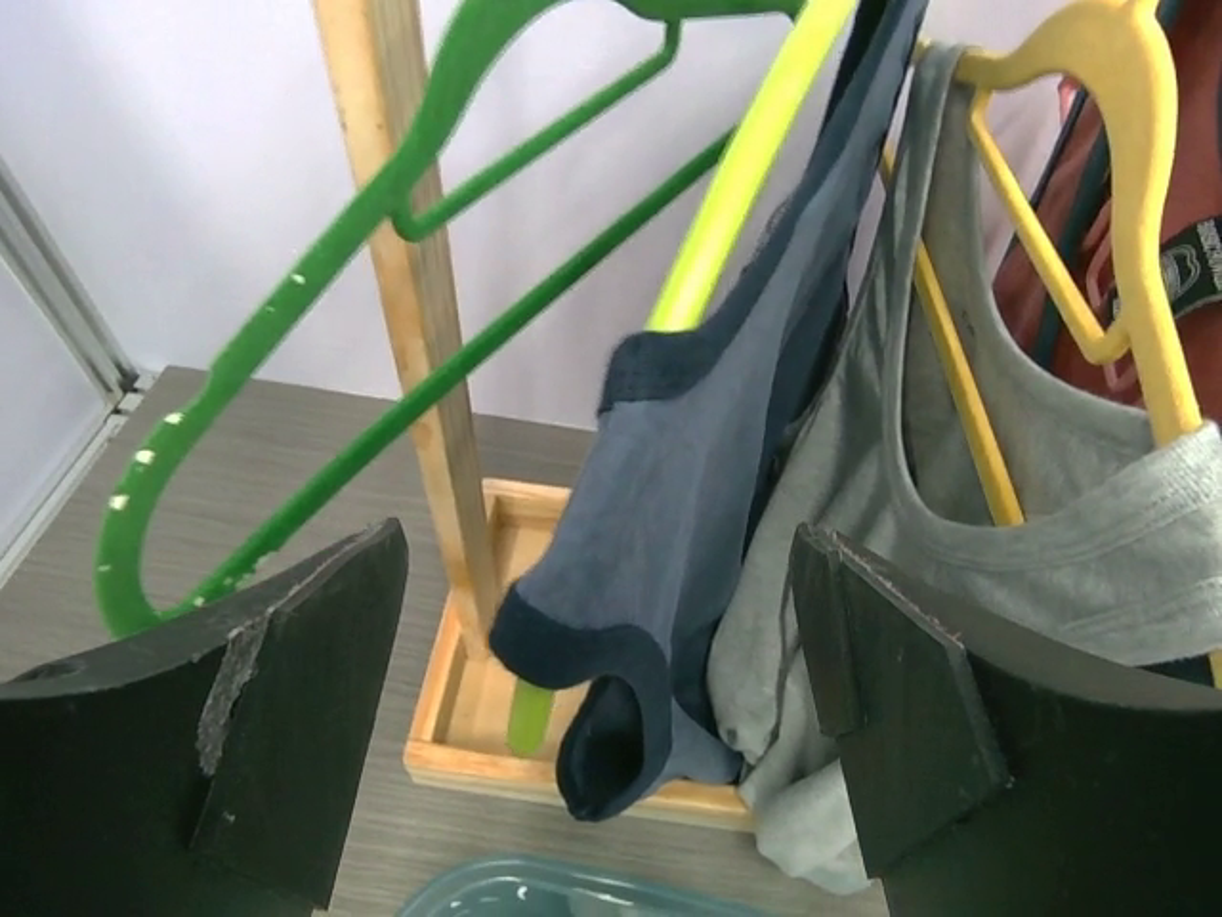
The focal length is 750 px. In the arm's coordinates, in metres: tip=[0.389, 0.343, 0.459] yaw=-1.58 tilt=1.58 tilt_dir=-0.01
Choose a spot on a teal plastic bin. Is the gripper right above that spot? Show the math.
Teal plastic bin: pixel (516, 887)
Where the gripper would land: (596, 636)
Error right in the image ~ -0.042 m
Error up in the image ~ 0.008 m (as if seen from straight overhead; perspective puts the point's pixel below the landing spot)
Image right, in the arm's axes = (cos(yaw), sin(yaw)) = (cos(-1.58), sin(-1.58)) = (-0.009, -1.000)
Image up, in the arm's axes = (-sin(yaw), cos(yaw)) = (1.000, -0.009)
Move = error right * image right + error up * image up = -0.042 * (-0.009, -1.000) + 0.008 * (1.000, -0.009) = (0.008, 0.042) m
Goal = tip + move = (0.389, 0.343) + (0.008, 0.042) = (0.397, 0.385) m
Length of the move = sqrt(0.008**2 + 0.042**2) = 0.043 m
Lined up (within 0.02 m)? 0.043 >= 0.02, so no
